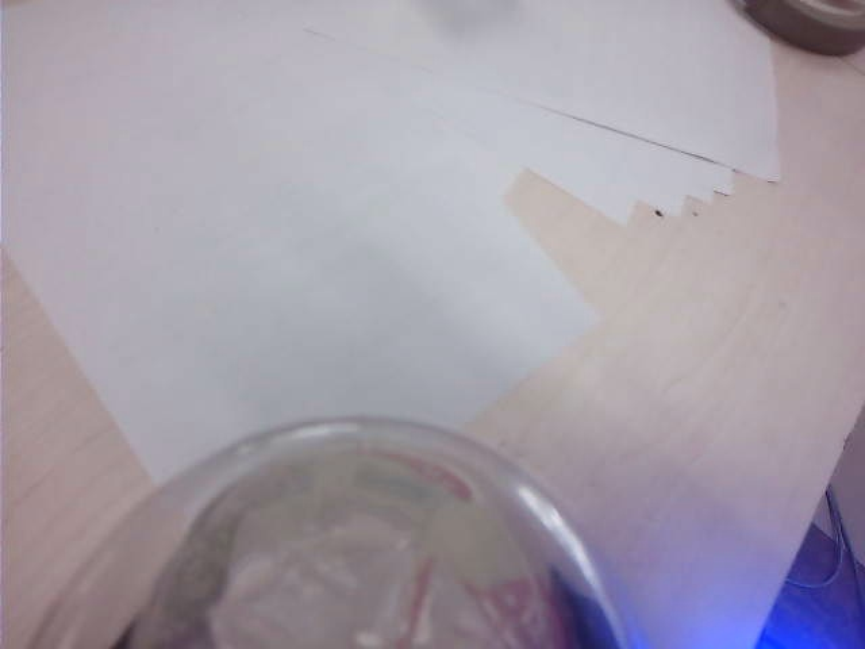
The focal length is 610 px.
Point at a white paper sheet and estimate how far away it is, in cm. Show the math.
Pixel: (257, 244)
Endpoints: (12, 255), (512, 165)
Span in pixels = sqrt((512 - 12)^2 + (255 - 165)^2) = 508 px
Actual span: about 24.1 cm
Distance from the camera = focal length * actual span / span in pixels = 610 * 24.1 / 508 = 28.9 cm
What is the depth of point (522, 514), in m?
0.269
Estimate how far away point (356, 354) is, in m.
0.278
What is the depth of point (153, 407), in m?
0.250
